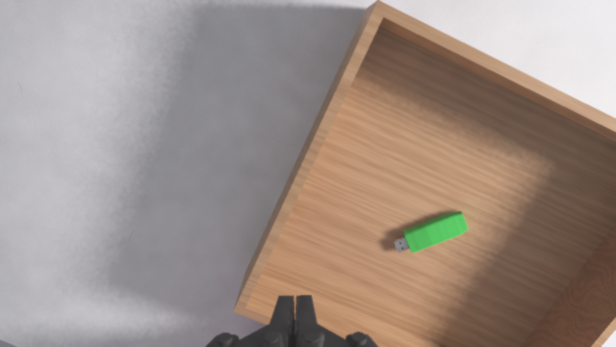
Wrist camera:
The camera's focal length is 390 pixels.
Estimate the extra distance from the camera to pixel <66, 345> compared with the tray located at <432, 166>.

4.6 cm

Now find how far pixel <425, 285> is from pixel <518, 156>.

9.1 cm

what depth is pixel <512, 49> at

19.7 cm

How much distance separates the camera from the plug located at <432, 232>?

22.0 cm

